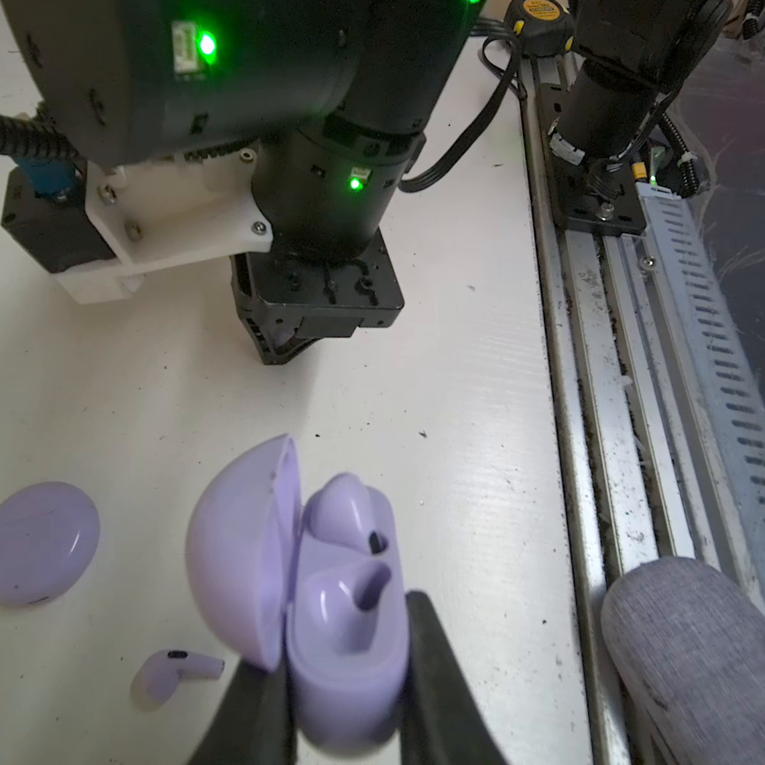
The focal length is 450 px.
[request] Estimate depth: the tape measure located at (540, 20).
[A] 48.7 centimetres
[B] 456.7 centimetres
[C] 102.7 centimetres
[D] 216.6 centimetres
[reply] A
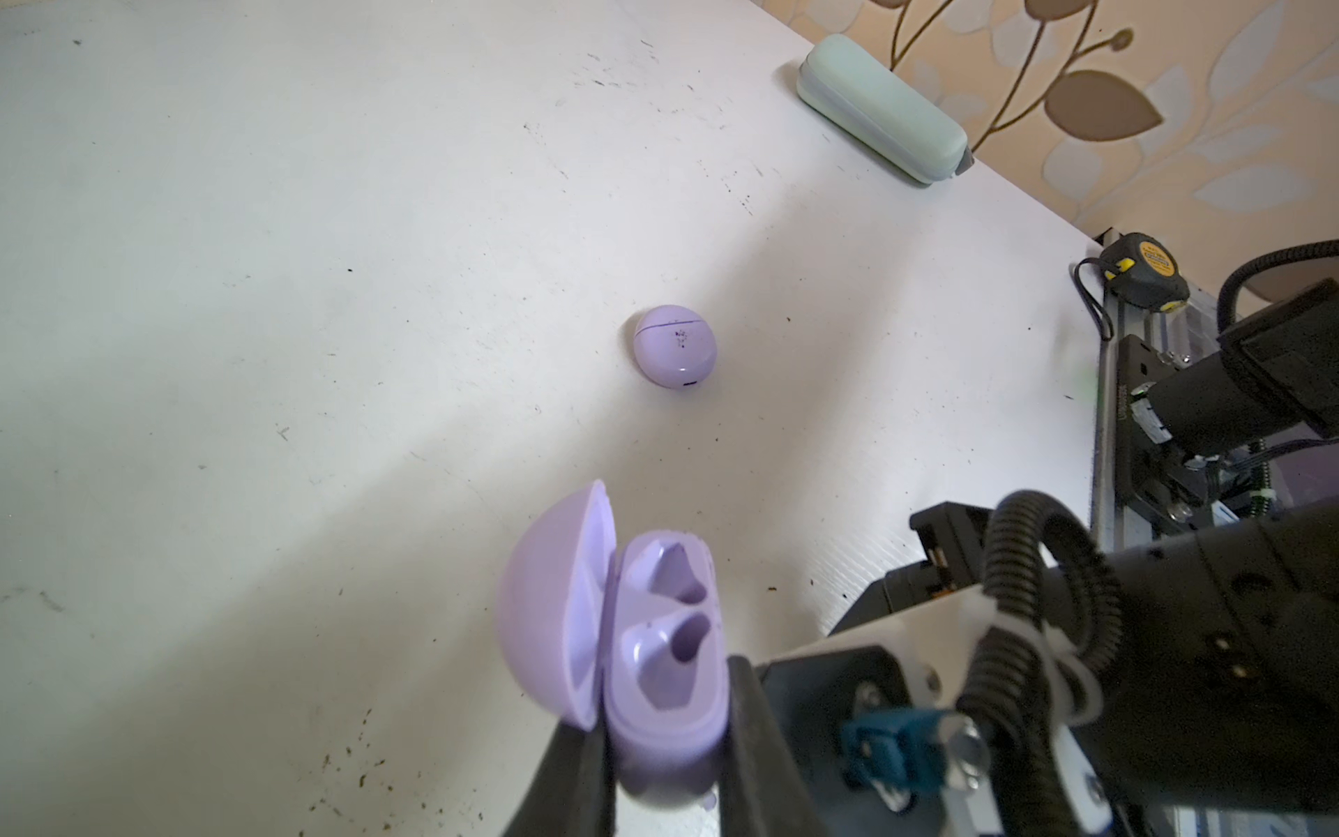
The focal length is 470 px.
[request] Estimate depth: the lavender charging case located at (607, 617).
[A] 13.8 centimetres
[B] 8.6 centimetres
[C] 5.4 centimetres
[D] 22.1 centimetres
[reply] B
